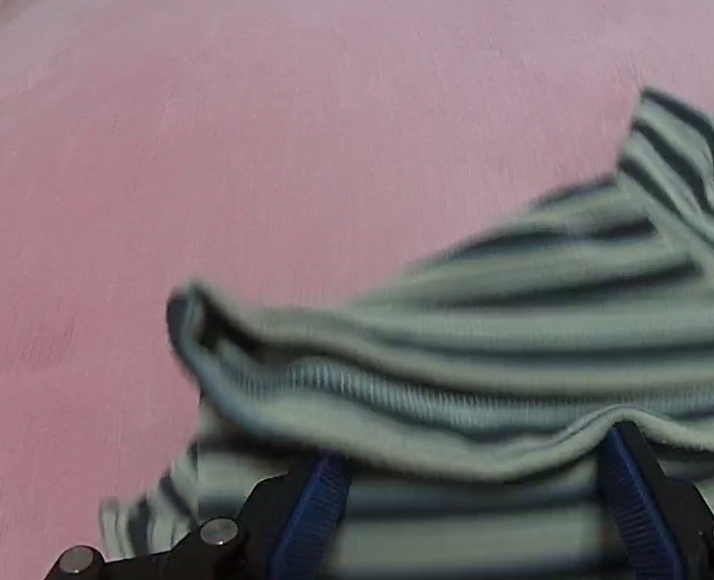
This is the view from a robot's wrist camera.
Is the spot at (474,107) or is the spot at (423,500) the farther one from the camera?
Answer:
spot at (474,107)
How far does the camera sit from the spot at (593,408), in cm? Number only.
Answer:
11.6
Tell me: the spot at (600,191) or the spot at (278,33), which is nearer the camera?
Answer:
spot at (600,191)
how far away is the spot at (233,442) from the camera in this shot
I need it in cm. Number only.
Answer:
13.1
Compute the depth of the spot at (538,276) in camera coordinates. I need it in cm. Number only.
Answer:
13.7
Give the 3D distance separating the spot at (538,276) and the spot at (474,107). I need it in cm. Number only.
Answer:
11.1
